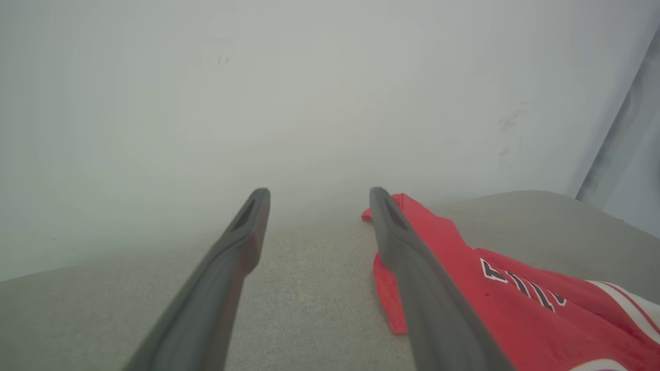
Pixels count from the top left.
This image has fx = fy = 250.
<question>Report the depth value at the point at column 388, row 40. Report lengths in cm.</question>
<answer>50.2 cm</answer>
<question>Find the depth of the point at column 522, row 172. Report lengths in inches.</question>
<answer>31.2 in</answer>
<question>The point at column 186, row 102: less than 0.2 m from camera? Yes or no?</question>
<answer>no</answer>
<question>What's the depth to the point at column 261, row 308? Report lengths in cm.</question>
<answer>26.8 cm</answer>
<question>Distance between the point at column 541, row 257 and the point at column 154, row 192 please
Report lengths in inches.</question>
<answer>26.0 in</answer>
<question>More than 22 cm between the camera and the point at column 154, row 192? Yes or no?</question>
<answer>yes</answer>
